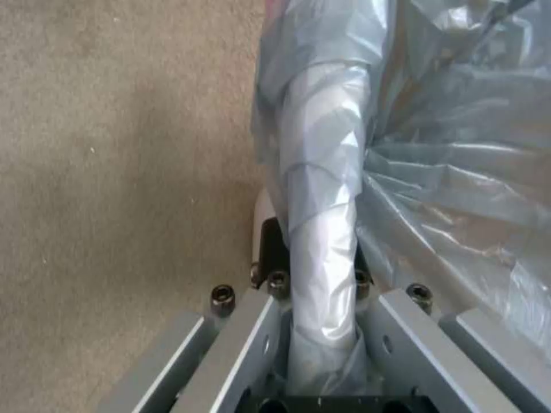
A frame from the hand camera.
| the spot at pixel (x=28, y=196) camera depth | 10.7 inches |
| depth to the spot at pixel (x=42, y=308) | 10.0 inches |
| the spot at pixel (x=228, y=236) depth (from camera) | 12.1 inches |
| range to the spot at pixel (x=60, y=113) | 11.5 inches |
